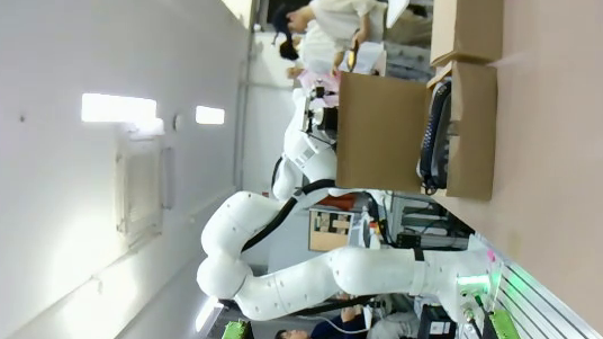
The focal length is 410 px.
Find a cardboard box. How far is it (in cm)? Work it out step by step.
Pixel: (381, 110)
Edge pixels: (413, 192), (419, 84)
Apparent size = √((419 - 413)² + (192 - 84)²) = 108 px
Real size ≈ 25.2 cm
Distance = focal length × real size / apparent size = 410 × 25.2 / 108 = 95.7 cm
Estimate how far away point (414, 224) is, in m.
2.52
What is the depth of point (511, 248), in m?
0.61
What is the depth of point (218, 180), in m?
5.06
